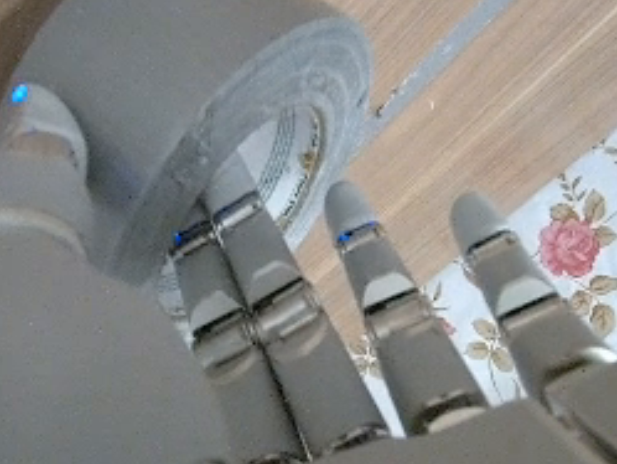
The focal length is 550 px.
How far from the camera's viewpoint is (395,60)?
11.43 inches

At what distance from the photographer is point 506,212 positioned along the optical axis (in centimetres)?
48.8

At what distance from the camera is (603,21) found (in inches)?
13.89

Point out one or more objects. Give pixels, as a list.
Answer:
- roll (192, 73)

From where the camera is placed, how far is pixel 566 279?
46.4cm

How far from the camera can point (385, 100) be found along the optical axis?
307 mm

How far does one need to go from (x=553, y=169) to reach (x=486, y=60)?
0.584ft

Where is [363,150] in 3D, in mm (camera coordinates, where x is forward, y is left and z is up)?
(325, -29, 41)

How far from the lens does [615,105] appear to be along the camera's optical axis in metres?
0.442

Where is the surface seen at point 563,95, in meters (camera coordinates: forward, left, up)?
(0.394, -0.164, 0.078)

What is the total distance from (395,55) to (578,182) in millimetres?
263

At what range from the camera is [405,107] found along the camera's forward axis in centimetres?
32.0

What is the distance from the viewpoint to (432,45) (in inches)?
11.73
